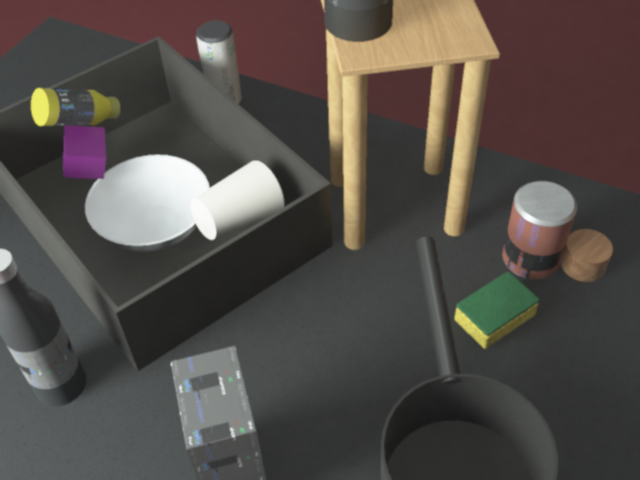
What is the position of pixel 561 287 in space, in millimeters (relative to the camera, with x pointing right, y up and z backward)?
(306, -60, -1032)

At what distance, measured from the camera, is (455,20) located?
907 mm

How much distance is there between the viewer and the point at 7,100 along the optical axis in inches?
51.46

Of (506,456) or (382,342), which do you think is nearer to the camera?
(506,456)

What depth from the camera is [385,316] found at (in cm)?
101.1

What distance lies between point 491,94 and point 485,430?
176.5 centimetres

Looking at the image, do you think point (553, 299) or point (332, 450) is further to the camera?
point (553, 299)

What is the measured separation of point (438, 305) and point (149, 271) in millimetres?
396

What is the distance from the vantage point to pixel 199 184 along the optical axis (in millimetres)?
1110

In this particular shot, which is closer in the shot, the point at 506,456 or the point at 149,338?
the point at 506,456

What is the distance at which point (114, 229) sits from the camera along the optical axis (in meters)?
1.097

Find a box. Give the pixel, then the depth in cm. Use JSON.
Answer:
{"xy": [217, 417], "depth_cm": 74.1}

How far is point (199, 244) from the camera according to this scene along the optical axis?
1.093m

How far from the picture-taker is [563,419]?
91.3 cm

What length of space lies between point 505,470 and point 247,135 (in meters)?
0.546

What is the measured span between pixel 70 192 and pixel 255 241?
0.349 metres

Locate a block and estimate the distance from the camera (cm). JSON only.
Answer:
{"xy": [84, 152], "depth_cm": 107.5}

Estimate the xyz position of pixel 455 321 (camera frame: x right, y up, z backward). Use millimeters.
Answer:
(167, -100, -1003)

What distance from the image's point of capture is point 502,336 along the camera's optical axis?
0.983 m
